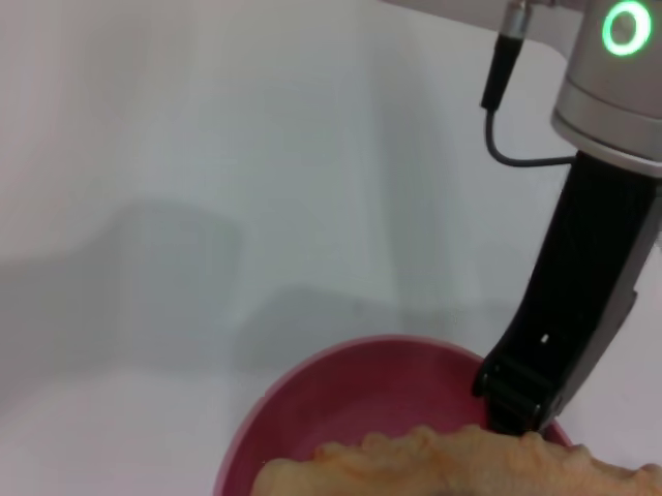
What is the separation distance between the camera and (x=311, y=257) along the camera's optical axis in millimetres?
428

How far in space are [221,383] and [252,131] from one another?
207 millimetres

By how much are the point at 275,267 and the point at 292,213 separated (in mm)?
50

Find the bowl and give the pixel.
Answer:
(352, 404)

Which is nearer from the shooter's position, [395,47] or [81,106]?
[81,106]

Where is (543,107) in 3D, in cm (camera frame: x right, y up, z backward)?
(21.0, 14.5, -64.5)

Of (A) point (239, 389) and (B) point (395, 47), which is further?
(B) point (395, 47)

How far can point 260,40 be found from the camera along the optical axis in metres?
0.546

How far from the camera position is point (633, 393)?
0.457m

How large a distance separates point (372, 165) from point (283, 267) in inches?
5.30

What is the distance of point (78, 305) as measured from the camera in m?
0.352

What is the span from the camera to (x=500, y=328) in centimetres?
45.1

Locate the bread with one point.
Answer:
[465,466]

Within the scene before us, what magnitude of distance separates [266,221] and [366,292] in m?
0.085

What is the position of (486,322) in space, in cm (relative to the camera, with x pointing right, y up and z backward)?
(10.6, -5.3, -44.9)

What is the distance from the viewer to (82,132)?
0.423 m

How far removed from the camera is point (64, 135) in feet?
1.366

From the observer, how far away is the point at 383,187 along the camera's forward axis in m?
0.493
